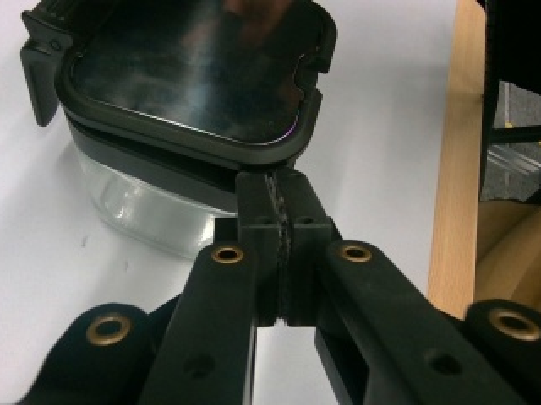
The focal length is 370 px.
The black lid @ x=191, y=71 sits 10.9 centimeters from the camera.
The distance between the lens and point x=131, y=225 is 17.0 centimeters.
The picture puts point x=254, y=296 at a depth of 6.3 centimeters.
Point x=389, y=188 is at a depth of 23.2 centimeters.
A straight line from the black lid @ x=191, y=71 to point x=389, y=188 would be 16.0 centimeters long.
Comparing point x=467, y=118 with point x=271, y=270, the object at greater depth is point x=467, y=118.
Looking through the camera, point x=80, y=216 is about 16.6 centimeters away.
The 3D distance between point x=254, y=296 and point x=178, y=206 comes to 12.8 centimeters.
